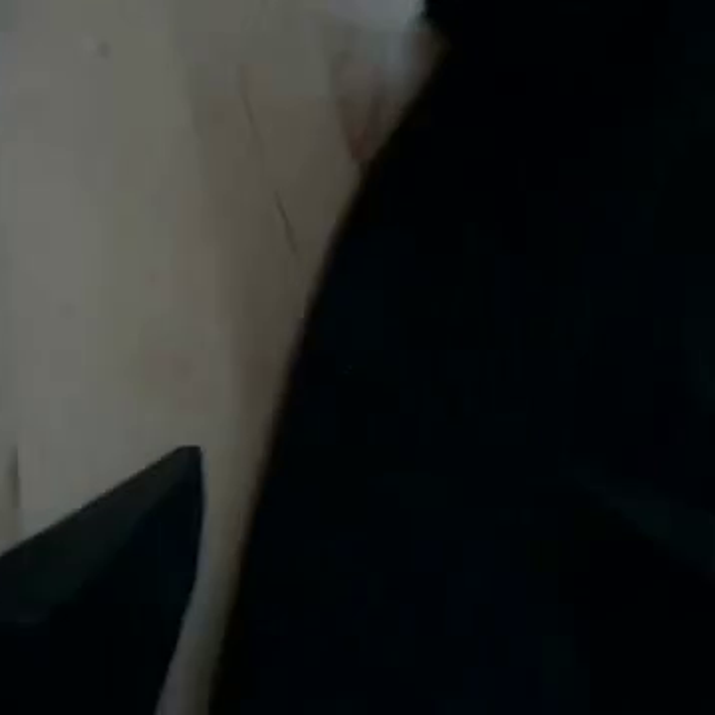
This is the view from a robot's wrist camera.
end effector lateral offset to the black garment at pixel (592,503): Right 2.7 cm.
